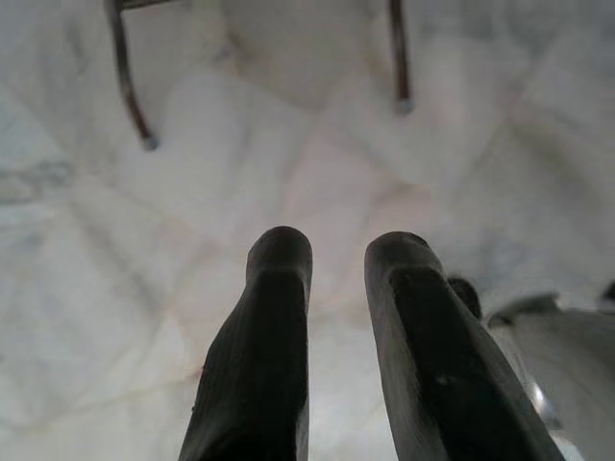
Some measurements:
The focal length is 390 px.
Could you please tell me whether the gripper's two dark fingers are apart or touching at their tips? Apart
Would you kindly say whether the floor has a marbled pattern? Yes, it does.
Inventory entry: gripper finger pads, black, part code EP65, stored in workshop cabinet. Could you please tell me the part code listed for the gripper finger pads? EP65
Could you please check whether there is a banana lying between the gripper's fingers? No, there isn't.
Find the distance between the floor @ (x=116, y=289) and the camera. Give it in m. 0.741
